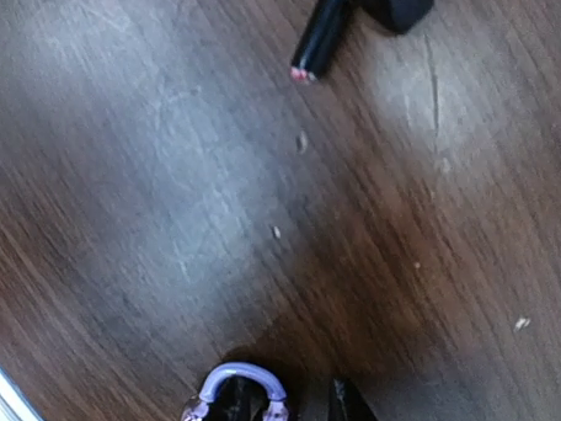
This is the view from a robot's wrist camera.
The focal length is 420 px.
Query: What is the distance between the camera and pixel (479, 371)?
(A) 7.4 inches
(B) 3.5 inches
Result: (B)
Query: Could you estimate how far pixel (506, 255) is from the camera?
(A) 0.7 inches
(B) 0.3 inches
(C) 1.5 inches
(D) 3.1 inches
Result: (D)
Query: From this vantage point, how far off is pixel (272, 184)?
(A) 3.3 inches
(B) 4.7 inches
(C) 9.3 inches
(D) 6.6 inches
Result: (A)
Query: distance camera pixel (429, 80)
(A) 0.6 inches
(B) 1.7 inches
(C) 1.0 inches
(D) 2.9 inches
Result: (D)
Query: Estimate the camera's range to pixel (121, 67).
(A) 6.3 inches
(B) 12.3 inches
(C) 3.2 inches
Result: (C)
